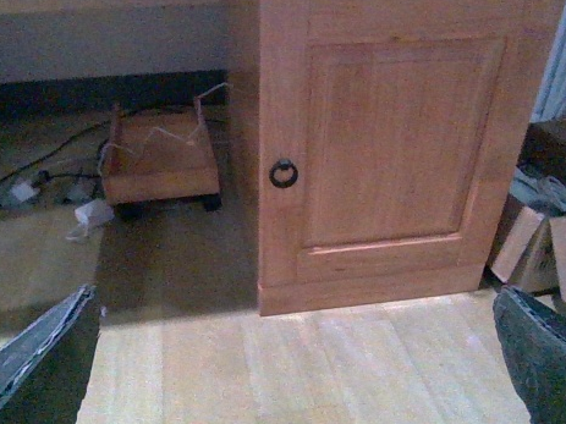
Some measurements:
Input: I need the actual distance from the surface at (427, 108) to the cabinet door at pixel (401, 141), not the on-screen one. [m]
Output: ~0.058 metres
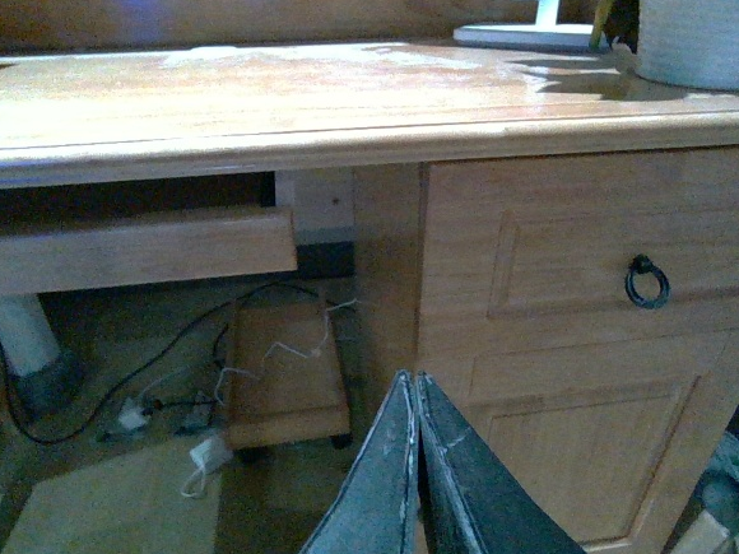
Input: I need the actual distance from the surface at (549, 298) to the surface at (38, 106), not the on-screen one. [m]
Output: ~0.476 metres
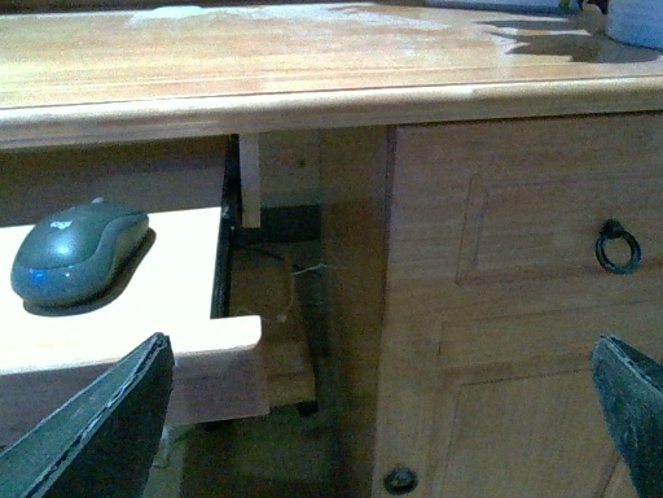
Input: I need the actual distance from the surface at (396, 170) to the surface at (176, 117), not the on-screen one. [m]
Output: ~0.159 metres
